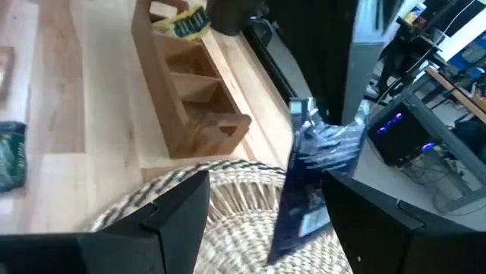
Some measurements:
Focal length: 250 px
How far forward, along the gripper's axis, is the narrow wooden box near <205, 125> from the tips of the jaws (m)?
That'd be 0.133 m.
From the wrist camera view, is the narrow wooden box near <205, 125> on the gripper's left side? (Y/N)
Y
